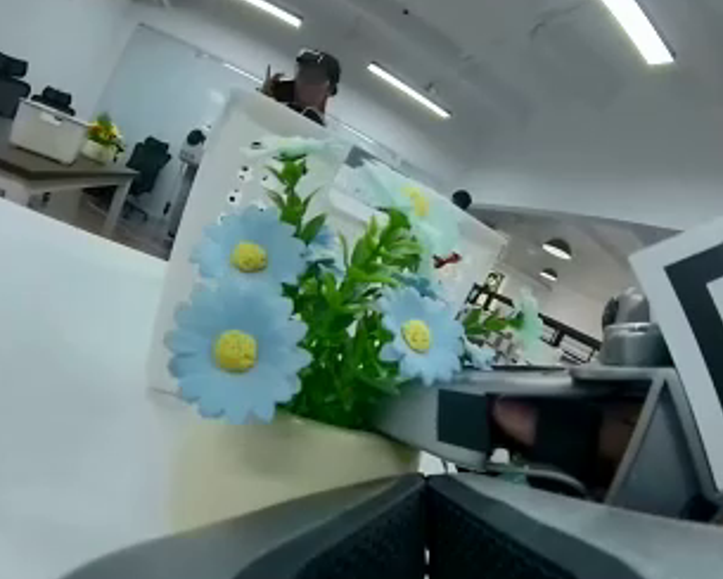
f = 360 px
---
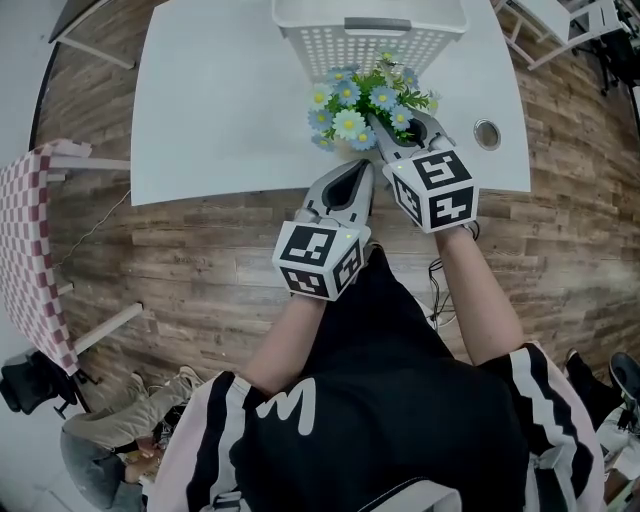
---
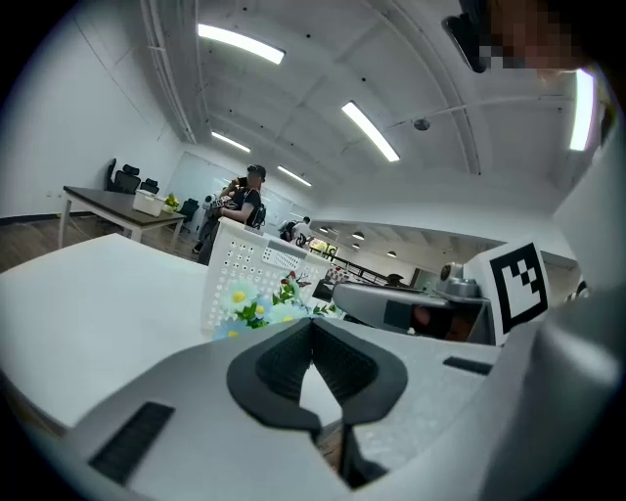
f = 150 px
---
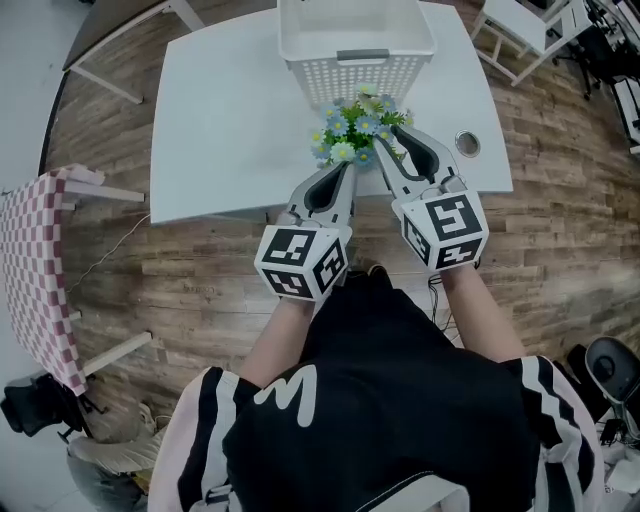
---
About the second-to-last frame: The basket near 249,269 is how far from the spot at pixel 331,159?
4.91 metres
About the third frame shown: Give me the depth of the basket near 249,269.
0.25 metres
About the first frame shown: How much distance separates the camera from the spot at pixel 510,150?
4.78 metres
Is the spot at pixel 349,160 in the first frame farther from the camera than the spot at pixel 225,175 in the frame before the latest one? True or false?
false
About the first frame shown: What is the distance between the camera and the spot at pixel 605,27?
2.43 metres
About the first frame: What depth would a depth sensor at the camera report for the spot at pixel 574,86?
3.54 metres
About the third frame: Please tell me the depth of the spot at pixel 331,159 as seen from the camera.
4.22 metres
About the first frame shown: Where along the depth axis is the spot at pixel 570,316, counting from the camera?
5.50 metres
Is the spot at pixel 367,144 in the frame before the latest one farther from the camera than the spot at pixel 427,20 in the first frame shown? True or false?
false
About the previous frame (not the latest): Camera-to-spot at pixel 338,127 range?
2.80 metres
